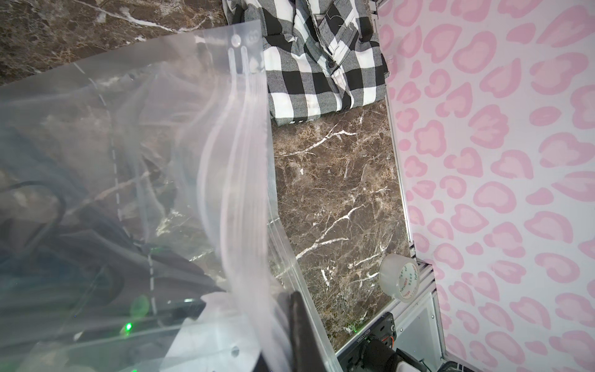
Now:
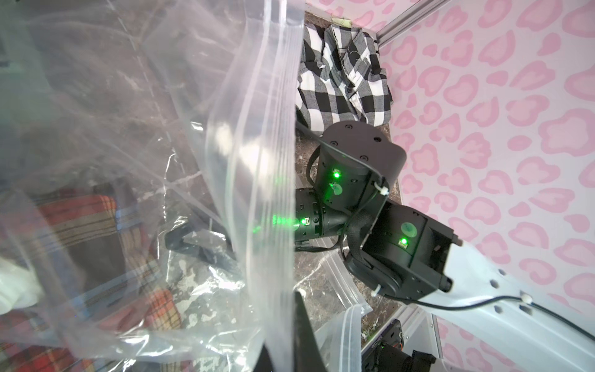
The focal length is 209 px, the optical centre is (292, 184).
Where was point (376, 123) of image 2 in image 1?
[365, 101]
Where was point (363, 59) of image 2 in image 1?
[349, 24]
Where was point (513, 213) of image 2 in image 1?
[532, 201]
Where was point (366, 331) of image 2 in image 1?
[352, 325]
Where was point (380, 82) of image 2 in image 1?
[371, 51]
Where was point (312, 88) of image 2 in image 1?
[278, 68]
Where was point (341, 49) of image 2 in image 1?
[318, 15]
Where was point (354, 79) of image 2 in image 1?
[337, 50]
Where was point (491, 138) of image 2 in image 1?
[509, 111]
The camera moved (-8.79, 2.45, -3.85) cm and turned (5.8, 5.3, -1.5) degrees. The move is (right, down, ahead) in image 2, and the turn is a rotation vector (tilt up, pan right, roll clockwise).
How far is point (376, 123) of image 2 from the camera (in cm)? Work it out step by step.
Match in image 1: (365, 101)
Lens distortion: small
With the camera's turn undone = (365, 101) rotated by (-5.8, -5.3, 1.5) degrees = (344, 128)
Parallax in x = 344 - 376 = -32 px
Pixels from centre = 344 - 292 = 52 px
Depth = (focal length * move right - pixels from centre * move ahead) / parallax = (209 * (-8.79) - 52 * (-3.85)) / (-32) = (-1837.11 - (-200.2)) / (-32) = -1636.91 / (-32) = 51.2 cm
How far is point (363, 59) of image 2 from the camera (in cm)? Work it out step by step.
Match in image 1: (349, 24)
Lens distortion: small, but non-square pixels can throw off triangulation
Estimated depth ~ 48.5 cm
